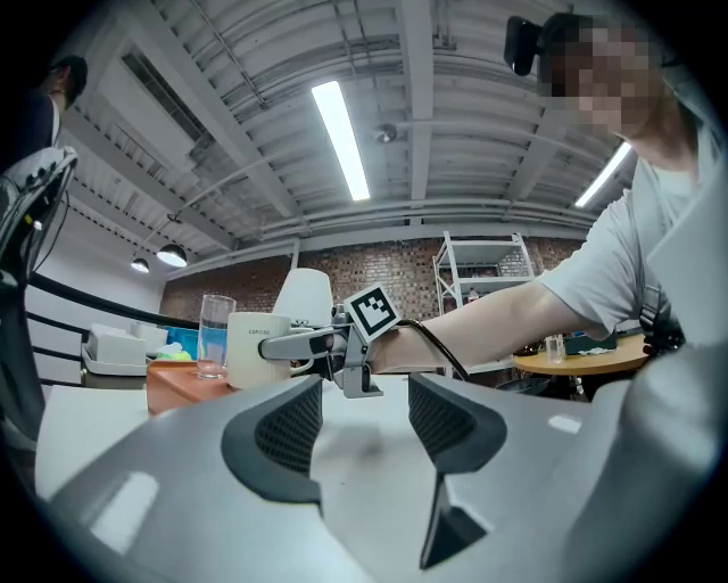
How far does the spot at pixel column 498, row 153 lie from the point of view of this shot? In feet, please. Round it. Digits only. 5
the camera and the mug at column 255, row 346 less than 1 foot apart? yes
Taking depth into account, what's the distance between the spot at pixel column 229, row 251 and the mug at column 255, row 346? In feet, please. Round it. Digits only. 14
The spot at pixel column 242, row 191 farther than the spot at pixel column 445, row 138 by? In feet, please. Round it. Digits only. 2
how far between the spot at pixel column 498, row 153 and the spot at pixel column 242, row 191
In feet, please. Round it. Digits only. 12
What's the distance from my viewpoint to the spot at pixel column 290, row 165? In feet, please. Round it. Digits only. 6
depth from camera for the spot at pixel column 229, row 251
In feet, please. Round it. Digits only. 10
